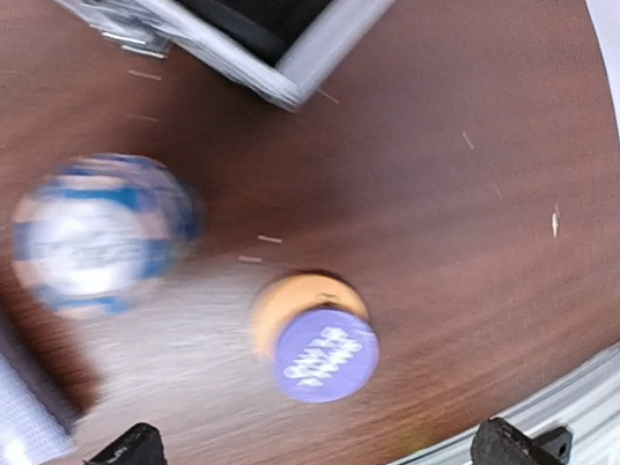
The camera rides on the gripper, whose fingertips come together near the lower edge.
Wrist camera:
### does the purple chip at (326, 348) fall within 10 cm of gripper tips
Yes.

